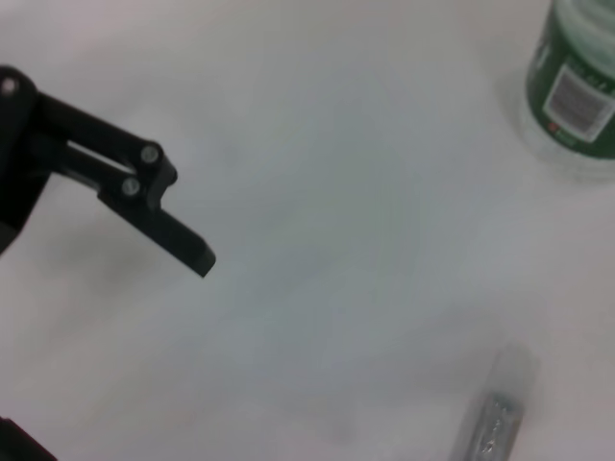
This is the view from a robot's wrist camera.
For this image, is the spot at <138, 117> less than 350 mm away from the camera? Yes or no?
Yes
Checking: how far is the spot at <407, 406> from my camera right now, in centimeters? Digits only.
22
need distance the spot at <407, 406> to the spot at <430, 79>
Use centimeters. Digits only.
14
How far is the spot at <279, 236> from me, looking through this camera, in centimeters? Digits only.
25
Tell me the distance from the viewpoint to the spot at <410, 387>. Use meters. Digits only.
0.23
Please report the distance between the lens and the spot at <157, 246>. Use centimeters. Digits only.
26
